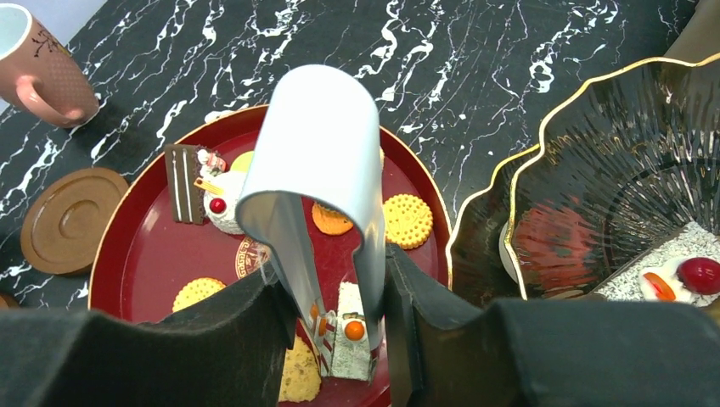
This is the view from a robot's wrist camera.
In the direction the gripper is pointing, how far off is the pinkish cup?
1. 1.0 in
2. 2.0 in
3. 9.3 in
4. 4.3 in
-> 3
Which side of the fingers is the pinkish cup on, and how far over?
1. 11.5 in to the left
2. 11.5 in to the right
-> 1
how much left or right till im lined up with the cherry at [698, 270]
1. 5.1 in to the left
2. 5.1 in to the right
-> 2
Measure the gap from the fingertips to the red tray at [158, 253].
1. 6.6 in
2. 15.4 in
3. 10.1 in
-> 3
